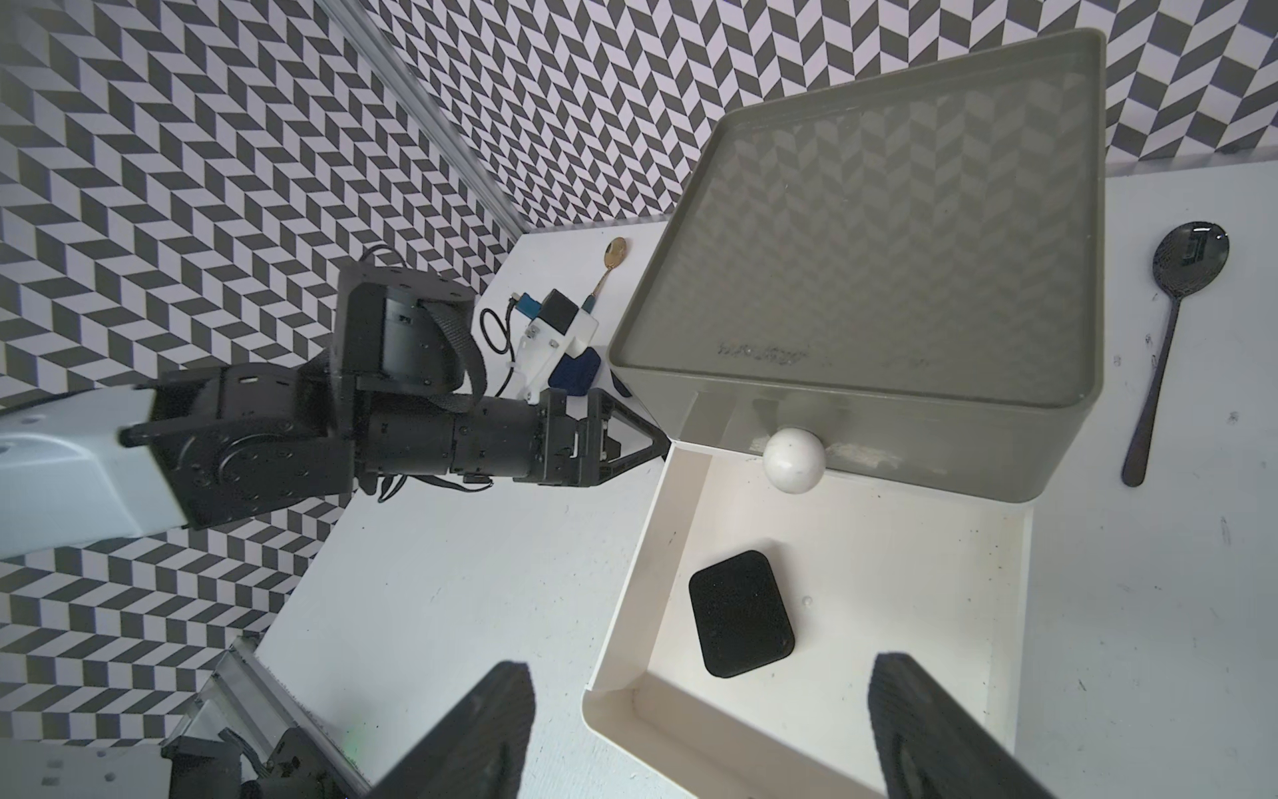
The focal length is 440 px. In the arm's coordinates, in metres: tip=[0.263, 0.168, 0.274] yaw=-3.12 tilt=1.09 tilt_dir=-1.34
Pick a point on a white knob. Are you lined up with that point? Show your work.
White knob: pixel (792, 453)
Going straight down, the gripper lands at: (818, 717)
Error right in the picture ≈ 0.020 m, after correcting for the viewing angle (in raw pixels, the point is left of the landing spot)
Error up in the picture ≈ 0.086 m
Picture right, in the arm's axes = (cos(yaw), sin(yaw)) = (cos(-3.12), sin(-3.12)) = (-1.000, -0.022)
Picture up, in the arm's axes = (-sin(yaw), cos(yaw)) = (0.022, -1.000)
Move = error right × picture right + error up × picture up = 0.020 × (-1.000, -0.022) + 0.086 × (0.022, -1.000) = (-0.018, -0.086) m
Target = tip + move = (0.263, 0.168) + (-0.018, -0.086) = (0.245, 0.082) m
Length of the move = √((-0.018)² + (-0.086)²) = 0.088 m
Lined up (within 0.02 m)? 0.088 ≥ 0.02, so no
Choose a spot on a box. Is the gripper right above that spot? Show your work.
Box: pixel (907, 561)
Going straight down, the gripper lands at: (818, 717)
Error right in the picture ≈ 0.065 m
Error up in the picture ≈ 0.073 m
Picture right, in the arm's axes = (cos(yaw), sin(yaw)) = (cos(-3.12), sin(-3.12)) = (-1.000, -0.022)
Picture up, in the arm's axes = (-sin(yaw), cos(yaw)) = (0.022, -1.000)
Move = error right × picture right + error up × picture up = 0.065 × (-1.000, -0.022) + 0.073 × (0.022, -1.000) = (-0.063, -0.074) m
Target = tip + move = (0.263, 0.168) + (-0.063, -0.074) = (0.200, 0.094) m
Length of the move = √((-0.063)² + (-0.074)²) = 0.097 m
Lined up (within 0.02 m)? 0.097 ≥ 0.02, so no
